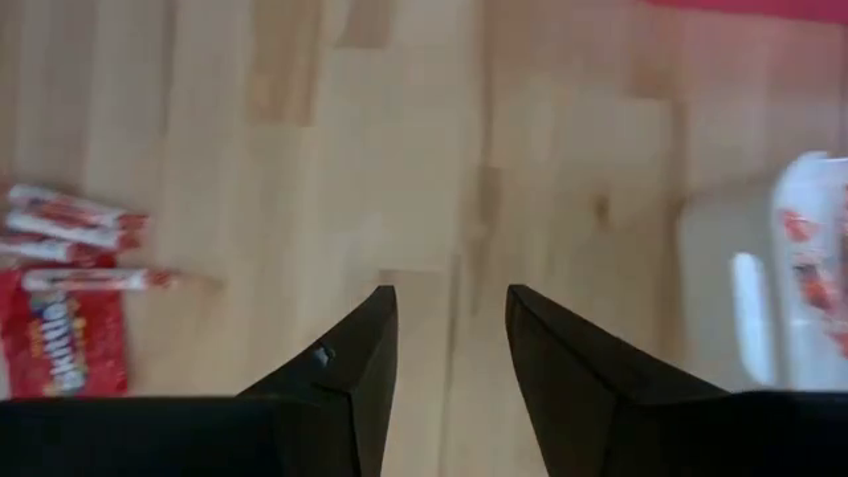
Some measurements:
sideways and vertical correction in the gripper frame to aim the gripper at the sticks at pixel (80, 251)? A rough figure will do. It's 0.21 metres left and 0.04 metres down.
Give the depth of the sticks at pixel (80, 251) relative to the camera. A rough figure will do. Roughly 0.24 metres from the viewpoint.
